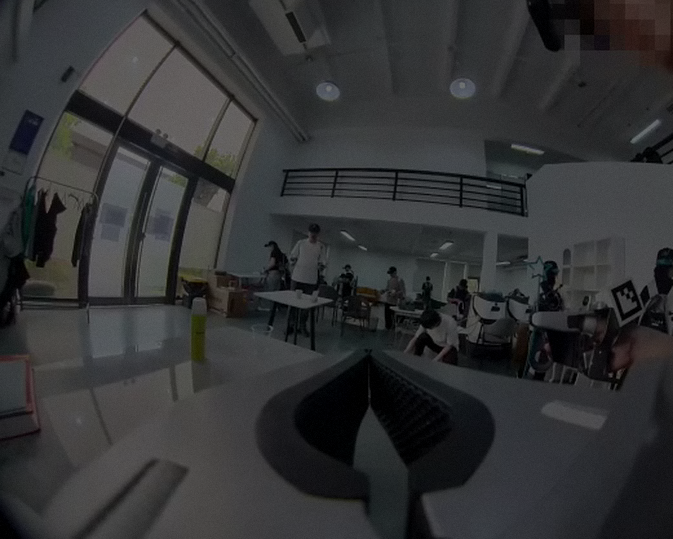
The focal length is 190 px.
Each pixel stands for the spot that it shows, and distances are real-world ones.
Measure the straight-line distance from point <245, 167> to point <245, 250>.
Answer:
Roughly 1.85 m
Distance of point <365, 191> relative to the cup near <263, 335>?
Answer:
Roughly 4.12 m
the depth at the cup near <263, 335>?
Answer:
Roughly 0.92 m
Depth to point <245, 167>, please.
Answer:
Roughly 3.88 m
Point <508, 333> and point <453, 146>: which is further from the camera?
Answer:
Point <453, 146>
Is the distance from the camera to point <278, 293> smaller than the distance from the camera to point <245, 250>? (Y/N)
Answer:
Y
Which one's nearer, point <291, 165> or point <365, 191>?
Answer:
Point <365, 191>
